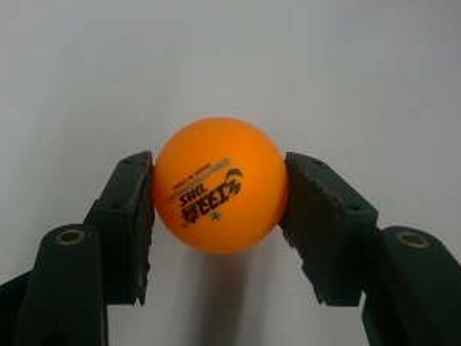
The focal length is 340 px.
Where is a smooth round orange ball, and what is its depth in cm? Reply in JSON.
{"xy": [221, 183], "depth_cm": 7.5}
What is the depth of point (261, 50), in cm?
17.1
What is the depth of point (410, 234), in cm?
6.7
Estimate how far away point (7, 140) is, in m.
0.17
